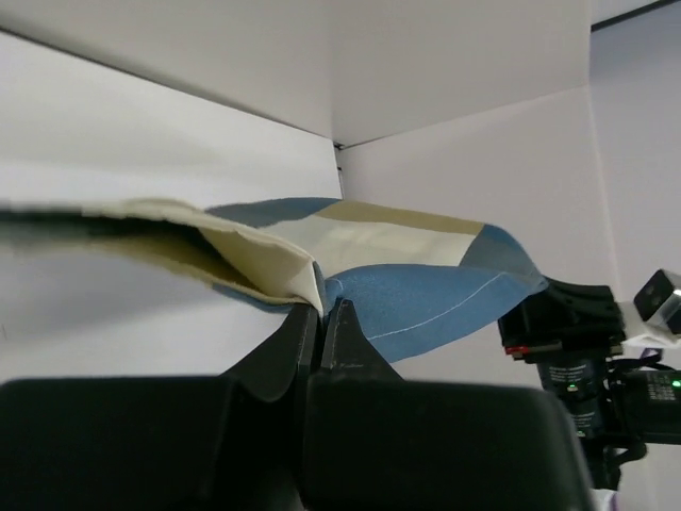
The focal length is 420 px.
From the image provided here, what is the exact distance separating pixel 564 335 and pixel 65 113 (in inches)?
22.99

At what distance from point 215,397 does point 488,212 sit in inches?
38.44

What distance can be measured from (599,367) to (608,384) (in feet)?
0.095

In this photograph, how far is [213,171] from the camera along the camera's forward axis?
0.675 meters

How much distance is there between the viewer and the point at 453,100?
84.6 cm

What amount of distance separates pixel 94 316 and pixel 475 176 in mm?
802

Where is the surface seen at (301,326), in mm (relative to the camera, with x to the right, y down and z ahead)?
(-10, 18, 111)

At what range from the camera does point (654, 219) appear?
789mm

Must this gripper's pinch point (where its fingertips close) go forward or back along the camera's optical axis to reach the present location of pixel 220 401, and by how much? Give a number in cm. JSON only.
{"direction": "back", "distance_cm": 10.9}

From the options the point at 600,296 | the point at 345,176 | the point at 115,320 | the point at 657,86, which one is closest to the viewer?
the point at 600,296

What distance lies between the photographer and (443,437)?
3.1 cm

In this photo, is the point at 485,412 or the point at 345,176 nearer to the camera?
the point at 485,412

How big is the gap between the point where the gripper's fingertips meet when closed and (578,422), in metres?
0.373

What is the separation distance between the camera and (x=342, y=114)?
849mm

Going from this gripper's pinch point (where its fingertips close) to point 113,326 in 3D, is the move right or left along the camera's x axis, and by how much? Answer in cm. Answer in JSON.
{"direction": "left", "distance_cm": 26.7}

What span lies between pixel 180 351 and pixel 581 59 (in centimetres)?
80.3

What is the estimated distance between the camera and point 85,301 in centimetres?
47.5

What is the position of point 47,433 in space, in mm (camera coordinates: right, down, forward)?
(-22, 13, 31)

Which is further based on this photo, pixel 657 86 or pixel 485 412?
pixel 657 86

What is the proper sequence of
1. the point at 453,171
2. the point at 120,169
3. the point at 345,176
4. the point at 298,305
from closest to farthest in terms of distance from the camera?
the point at 298,305 < the point at 120,169 < the point at 453,171 < the point at 345,176

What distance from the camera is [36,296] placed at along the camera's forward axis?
0.433 meters

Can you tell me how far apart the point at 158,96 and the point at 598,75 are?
31.94 inches

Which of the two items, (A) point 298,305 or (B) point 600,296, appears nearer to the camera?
(A) point 298,305

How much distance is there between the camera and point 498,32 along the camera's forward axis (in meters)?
0.587

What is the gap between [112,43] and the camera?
19.46 inches

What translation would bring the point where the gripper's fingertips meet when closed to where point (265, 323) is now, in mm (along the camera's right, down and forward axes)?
(-125, 95, 582)

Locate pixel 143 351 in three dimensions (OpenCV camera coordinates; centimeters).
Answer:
(-25.0, 11.7, 52.5)
